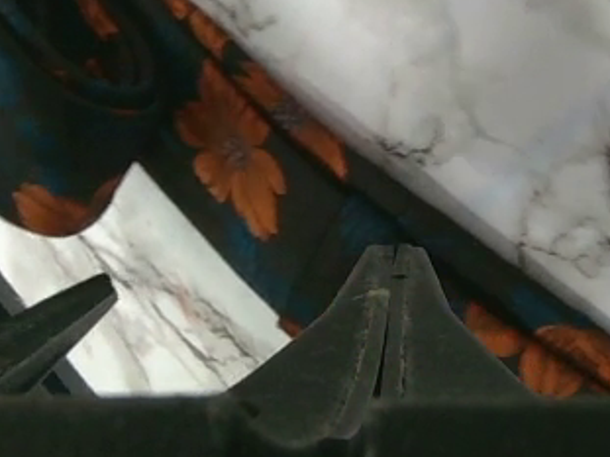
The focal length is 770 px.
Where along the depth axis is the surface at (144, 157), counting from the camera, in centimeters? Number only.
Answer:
23.0
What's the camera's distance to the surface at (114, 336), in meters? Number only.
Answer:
0.307
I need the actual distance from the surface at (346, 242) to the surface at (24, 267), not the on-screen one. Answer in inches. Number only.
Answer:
7.5
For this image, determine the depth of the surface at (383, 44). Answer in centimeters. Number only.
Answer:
17.3
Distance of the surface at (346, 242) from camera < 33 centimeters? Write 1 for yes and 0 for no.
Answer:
1
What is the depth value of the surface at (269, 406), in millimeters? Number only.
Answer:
78
